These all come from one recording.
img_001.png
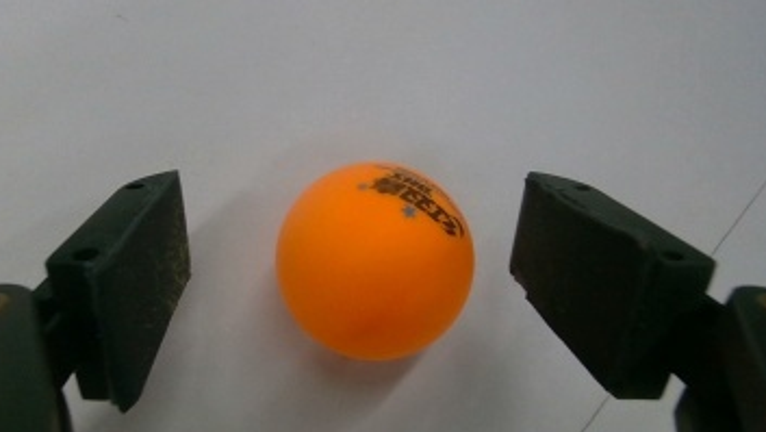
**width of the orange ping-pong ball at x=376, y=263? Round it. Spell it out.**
Four centimetres.

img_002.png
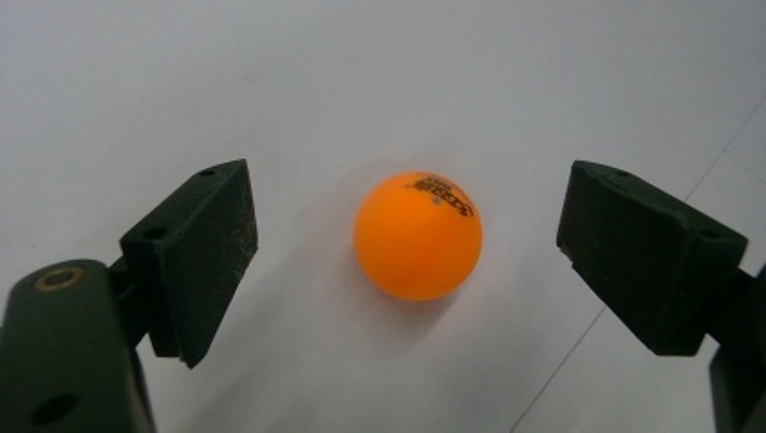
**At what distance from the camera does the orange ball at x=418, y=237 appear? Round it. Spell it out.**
Eleven centimetres.

